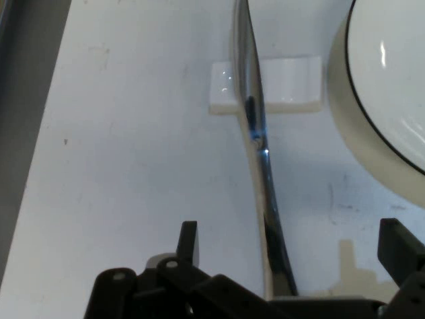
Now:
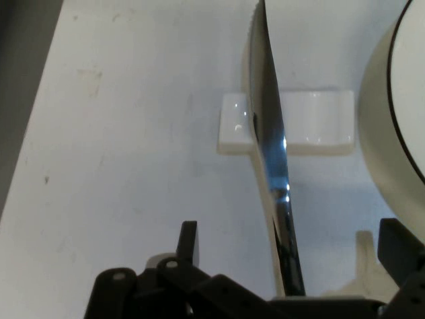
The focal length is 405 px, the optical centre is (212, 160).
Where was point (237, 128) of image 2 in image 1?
[223, 91]
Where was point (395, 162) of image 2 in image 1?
[355, 116]
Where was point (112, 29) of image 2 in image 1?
[117, 11]
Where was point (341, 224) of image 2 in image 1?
[311, 168]
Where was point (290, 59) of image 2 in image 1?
[270, 32]
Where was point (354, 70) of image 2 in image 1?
[324, 40]
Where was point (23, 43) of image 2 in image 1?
[40, 26]
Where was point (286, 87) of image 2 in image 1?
[266, 56]
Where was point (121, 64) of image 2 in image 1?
[125, 41]
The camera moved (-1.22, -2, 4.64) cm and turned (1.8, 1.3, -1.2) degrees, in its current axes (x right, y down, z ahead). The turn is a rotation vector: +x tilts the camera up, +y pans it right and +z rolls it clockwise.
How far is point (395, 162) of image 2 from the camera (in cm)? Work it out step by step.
In image 1: (355, 116)
Lens distortion: small
With the camera's turn undone = (355, 116) rotated by (-1.8, -1.3, 1.2) degrees = (345, 132)
Disparity in x = 345 - 395 = -50 px
Pixels from centre = 345 - 212 = 133 px
Depth = (focal length × move right - pixels from centre × move ahead) / disparity = (405 × (-1.22) - 133 × 4.64) / (-50) = (-494.1 - 617.12) / (-50) = -1111.22 / (-50) = 22.2 cm
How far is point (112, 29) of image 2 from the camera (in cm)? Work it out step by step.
In image 1: (117, 11)
Lens distortion: small
With the camera's turn undone = (117, 11) rotated by (-1.8, -1.3, 1.2) degrees = (111, 22)
Disparity in y = 22 - 29 = -7 px, too small to triangulate
Estimated depth ≈ 29.5 cm
